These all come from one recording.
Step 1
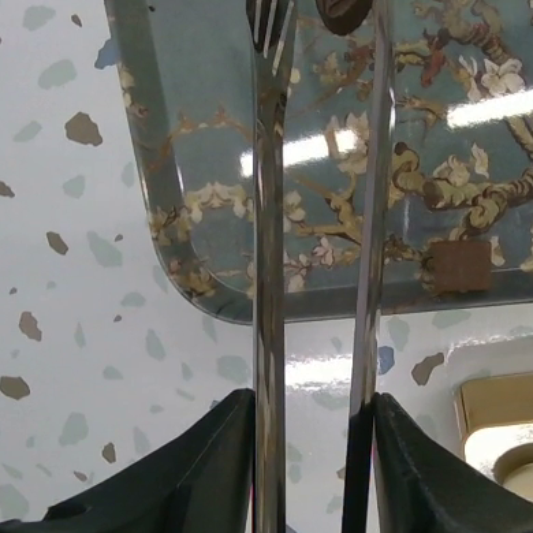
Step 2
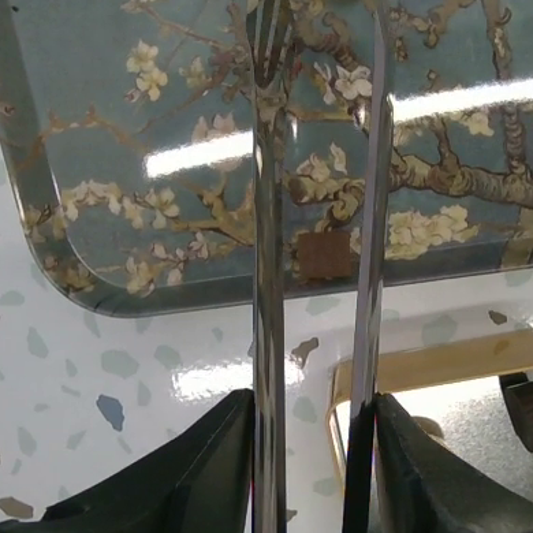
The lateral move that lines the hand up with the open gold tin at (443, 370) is 5.5 cm right.
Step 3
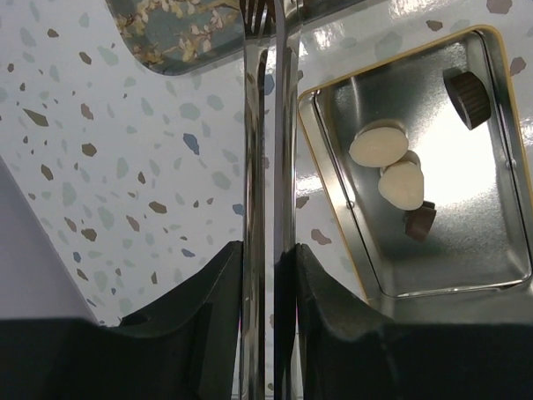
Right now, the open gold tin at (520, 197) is 19.1 cm from the gripper tips.
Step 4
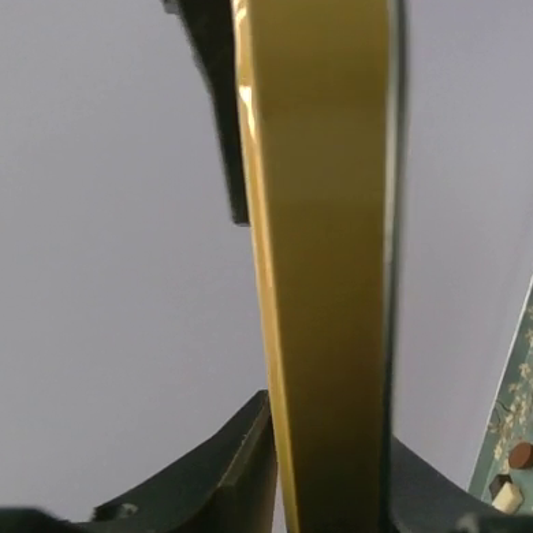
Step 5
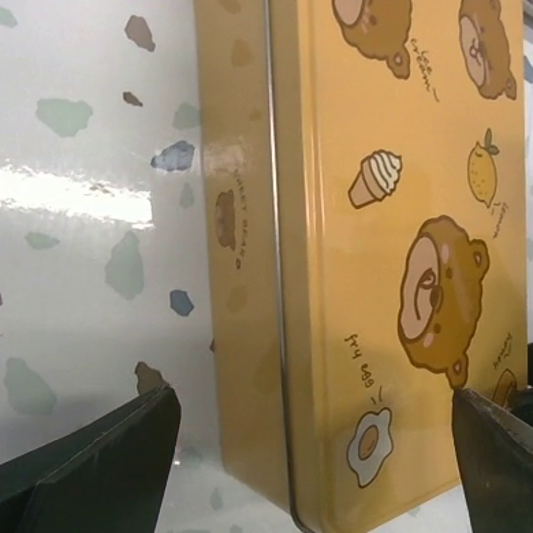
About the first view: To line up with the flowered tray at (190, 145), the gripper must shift left.
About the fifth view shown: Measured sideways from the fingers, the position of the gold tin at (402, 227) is 2.7 cm right.
